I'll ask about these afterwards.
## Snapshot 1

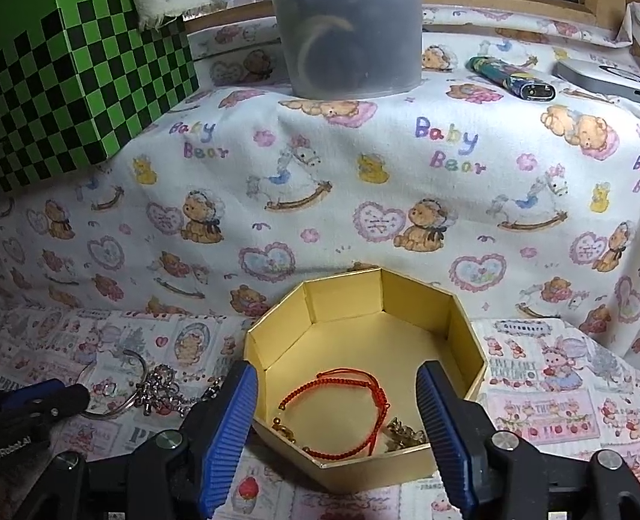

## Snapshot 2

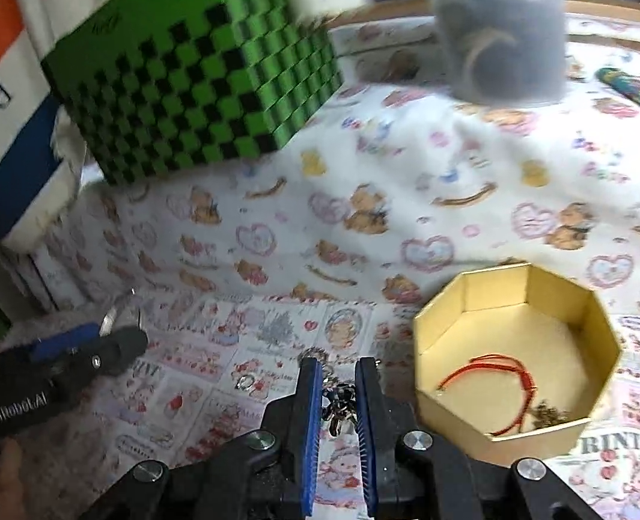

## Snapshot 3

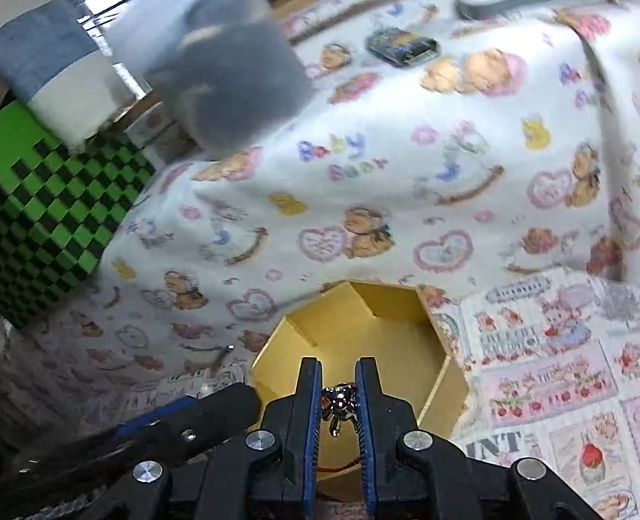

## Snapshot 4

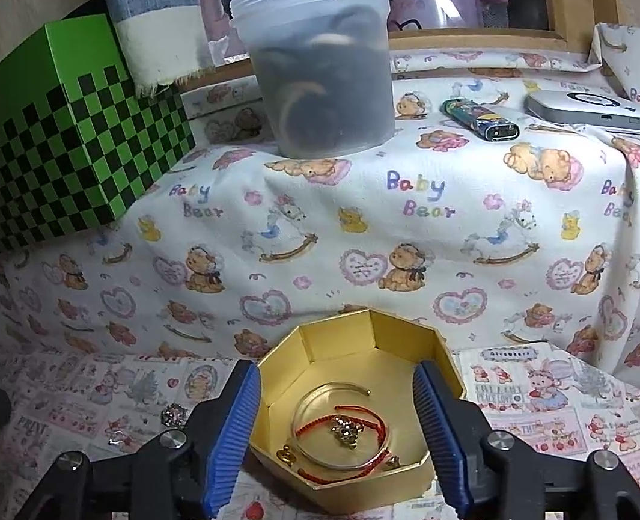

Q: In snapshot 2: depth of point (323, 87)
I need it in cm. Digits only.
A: 25.0
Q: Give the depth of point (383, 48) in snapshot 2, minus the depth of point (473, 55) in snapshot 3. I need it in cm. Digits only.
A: 12.3
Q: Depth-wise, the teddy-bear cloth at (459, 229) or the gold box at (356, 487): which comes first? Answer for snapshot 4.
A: gold box
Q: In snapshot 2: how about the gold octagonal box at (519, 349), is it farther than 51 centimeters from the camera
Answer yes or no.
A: No
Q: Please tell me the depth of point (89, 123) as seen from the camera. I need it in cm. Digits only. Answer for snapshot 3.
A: 20.3
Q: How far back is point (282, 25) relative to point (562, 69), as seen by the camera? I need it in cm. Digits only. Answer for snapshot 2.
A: 3.7
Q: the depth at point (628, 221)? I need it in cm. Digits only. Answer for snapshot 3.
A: 15.4
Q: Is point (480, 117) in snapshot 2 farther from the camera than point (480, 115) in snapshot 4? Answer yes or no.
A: No
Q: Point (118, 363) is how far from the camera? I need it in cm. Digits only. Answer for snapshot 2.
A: 16.8
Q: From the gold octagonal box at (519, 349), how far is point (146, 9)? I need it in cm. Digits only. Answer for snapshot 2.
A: 30.5
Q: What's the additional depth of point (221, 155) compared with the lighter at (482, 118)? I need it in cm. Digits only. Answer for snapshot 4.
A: 4.5
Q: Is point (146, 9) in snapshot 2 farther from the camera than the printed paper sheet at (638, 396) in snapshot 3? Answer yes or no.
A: Yes
